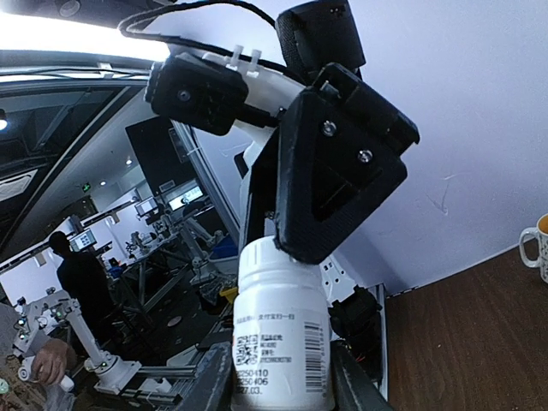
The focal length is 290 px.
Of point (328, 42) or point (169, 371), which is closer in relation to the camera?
point (328, 42)

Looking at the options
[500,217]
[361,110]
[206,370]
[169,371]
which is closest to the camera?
[206,370]

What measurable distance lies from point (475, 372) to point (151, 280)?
3949 millimetres

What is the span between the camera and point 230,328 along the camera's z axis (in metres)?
0.86

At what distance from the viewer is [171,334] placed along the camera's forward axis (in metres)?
2.68

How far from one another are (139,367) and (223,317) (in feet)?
1.16

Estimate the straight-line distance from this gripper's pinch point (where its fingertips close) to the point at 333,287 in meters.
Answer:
0.41

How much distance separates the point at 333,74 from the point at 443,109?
55.0cm

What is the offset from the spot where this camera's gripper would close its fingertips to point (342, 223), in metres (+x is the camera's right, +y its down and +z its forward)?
(0.023, -0.047, 0.015)

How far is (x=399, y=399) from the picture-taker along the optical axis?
37.3 cm

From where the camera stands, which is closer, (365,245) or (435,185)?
(435,185)

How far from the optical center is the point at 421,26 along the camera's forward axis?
1.637ft

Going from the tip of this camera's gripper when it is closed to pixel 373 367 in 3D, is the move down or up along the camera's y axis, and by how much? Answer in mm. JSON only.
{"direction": "down", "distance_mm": 250}

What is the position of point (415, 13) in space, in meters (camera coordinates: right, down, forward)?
(0.301, -0.416, 0.492)

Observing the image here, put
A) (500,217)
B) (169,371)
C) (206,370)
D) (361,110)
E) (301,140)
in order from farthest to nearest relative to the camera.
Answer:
1. (169,371)
2. (500,217)
3. (361,110)
4. (301,140)
5. (206,370)

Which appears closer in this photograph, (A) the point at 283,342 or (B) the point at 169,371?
(A) the point at 283,342

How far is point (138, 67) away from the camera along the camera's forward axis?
1.741ft

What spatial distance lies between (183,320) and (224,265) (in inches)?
90.51

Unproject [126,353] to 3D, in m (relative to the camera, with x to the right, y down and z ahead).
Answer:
(-1.593, 1.572, 2.485)

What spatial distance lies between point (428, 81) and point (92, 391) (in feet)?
4.45

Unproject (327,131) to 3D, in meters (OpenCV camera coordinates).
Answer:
(0.022, -0.032, 0.127)

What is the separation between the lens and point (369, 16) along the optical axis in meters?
0.53

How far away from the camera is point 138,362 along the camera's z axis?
31.24 inches

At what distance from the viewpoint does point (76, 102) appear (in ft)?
9.39

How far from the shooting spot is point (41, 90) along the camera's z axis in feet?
1.12

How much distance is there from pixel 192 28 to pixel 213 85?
64.2 centimetres

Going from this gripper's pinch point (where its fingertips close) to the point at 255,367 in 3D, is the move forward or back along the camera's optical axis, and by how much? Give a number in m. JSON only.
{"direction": "back", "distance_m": 0.020}
